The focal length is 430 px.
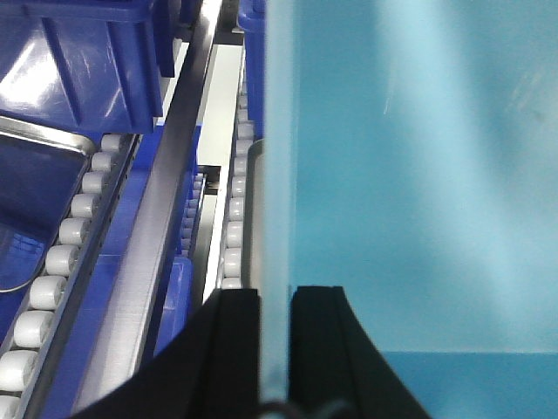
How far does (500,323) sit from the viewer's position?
0.206 m

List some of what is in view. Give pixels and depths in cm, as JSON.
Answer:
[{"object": "held bin", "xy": [418, 175], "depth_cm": 21.7}]

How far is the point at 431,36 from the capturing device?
227 mm

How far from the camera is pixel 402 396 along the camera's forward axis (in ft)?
0.236

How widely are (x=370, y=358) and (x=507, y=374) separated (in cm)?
16.2

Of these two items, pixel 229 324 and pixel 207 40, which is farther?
pixel 207 40

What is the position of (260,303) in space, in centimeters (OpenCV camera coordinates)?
(-0.2, 2.6, 9.9)

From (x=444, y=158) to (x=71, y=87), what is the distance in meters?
0.426

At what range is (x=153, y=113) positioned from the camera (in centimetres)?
53.5

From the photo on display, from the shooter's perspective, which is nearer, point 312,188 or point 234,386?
point 234,386

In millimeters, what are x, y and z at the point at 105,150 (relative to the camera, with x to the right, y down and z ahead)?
(-203, -50, 539)

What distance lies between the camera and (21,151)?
1.829 feet

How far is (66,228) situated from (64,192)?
12.1 cm

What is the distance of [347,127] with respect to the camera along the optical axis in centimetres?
21.8

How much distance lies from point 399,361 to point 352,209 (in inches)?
2.91

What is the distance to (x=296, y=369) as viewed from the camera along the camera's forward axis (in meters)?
0.081

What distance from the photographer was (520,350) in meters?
0.210

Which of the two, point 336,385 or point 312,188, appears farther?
point 312,188
